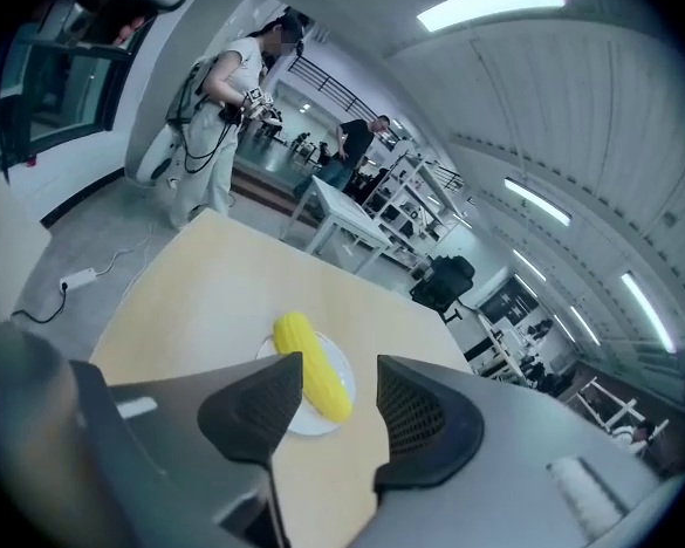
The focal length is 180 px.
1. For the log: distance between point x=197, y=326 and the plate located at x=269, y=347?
approx. 102 mm
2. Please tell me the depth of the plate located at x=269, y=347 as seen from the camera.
approx. 228 mm
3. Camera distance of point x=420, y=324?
approx. 598 mm
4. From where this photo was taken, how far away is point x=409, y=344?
approx. 460 mm
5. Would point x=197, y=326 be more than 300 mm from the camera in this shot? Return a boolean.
false
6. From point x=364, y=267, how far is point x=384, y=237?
approx. 291 mm
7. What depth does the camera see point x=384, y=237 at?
approx. 1295 mm
